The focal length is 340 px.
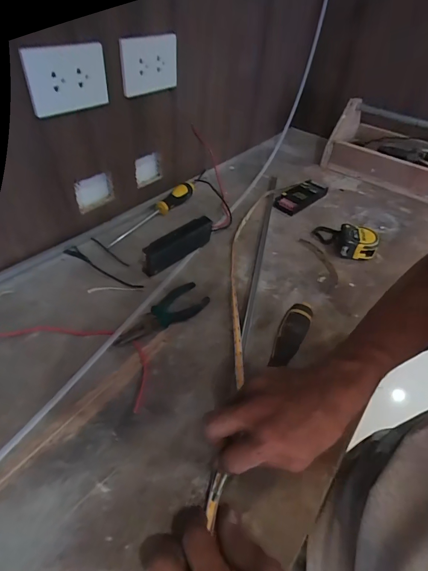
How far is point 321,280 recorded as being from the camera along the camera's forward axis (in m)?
0.578

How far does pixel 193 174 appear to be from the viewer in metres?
0.812

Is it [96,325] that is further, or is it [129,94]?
[129,94]

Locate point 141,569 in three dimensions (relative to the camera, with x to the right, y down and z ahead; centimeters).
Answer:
(-6.4, 24.8, 29.4)

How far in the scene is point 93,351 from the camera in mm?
451

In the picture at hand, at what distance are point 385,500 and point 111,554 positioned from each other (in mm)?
253

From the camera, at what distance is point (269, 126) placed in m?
1.129

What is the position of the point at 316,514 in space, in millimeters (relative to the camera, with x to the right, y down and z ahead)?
(103, 231, 340)

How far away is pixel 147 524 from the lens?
0.318 metres

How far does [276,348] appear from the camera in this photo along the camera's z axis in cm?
38.0

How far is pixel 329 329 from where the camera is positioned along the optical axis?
50.3 centimetres

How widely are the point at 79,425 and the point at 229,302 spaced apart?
265 millimetres

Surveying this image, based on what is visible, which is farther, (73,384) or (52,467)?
(73,384)

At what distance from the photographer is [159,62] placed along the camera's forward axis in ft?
1.845

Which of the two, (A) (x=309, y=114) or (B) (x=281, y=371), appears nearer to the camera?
(B) (x=281, y=371)

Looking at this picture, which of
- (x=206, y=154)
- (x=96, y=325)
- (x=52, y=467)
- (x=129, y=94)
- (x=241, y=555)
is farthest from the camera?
(x=206, y=154)

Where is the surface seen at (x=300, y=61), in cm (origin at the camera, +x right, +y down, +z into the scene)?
(18.9, -48.7, 73.0)

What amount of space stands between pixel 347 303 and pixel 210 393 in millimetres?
276

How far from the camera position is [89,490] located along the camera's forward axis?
333 mm

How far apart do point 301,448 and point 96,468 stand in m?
0.212

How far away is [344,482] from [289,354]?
176 mm

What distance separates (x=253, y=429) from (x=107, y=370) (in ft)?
0.706

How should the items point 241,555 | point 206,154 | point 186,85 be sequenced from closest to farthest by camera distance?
point 241,555 → point 206,154 → point 186,85
